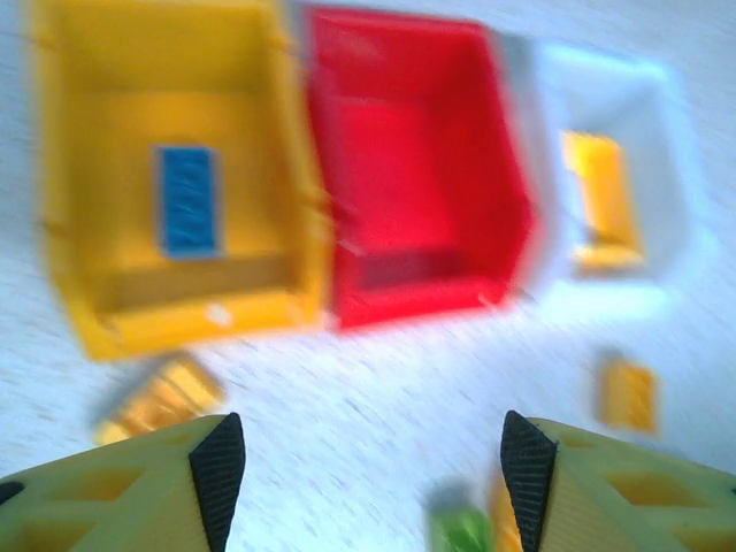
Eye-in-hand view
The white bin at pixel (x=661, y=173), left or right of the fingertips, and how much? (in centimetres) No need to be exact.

right by 21 cm

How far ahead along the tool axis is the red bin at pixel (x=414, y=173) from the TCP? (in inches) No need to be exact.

10 in

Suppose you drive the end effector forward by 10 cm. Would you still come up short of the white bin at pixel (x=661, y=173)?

yes

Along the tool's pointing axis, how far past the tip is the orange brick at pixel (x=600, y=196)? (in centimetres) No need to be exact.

29 cm

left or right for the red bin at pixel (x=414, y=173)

right

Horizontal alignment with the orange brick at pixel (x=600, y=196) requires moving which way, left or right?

right

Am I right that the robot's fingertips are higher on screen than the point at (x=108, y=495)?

yes

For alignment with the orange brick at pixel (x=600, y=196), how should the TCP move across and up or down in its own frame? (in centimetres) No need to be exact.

right by 18 cm / down by 3 cm

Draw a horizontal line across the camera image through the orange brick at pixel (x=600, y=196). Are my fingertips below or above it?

below

